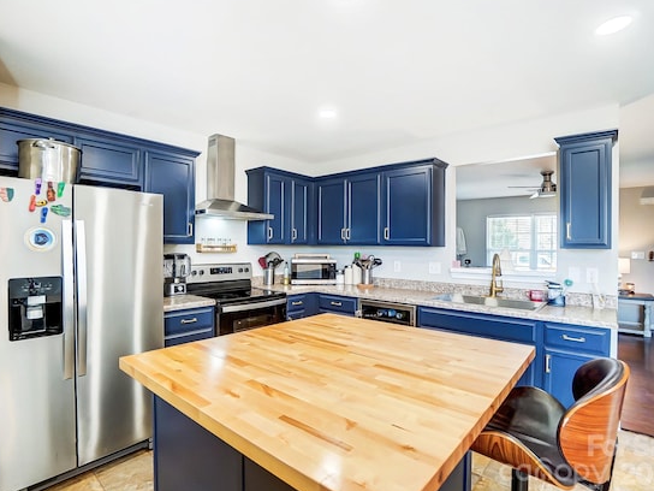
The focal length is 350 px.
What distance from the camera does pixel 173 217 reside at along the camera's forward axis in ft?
10.1

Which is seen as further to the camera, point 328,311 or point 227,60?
point 328,311

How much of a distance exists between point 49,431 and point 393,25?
9.58ft

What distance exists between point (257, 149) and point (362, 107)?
5.38ft

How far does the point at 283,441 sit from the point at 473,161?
11.0 feet

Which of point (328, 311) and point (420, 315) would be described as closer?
point (420, 315)

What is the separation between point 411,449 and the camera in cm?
77

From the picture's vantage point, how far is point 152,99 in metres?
2.68

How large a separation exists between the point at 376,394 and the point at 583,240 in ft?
8.36

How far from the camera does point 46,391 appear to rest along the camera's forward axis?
1976 millimetres

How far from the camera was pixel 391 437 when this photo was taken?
819 mm

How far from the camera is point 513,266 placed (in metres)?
3.31

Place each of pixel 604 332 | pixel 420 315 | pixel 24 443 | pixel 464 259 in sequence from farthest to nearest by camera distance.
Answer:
1. pixel 464 259
2. pixel 420 315
3. pixel 604 332
4. pixel 24 443

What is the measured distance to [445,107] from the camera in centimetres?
283

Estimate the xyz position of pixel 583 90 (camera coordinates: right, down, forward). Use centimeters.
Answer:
(183, -110, 250)

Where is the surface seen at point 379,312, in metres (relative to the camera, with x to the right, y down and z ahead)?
(0.50, 0.64, 3.32)

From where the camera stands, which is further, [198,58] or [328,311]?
[328,311]

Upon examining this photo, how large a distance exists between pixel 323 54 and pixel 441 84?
892 millimetres

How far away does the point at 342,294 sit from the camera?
3.57 metres

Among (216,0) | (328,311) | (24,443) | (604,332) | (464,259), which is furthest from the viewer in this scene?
(464,259)

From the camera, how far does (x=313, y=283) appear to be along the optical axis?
4.08 metres

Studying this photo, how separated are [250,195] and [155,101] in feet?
4.76

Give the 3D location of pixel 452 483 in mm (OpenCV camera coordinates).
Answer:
(440, 831, 1206)
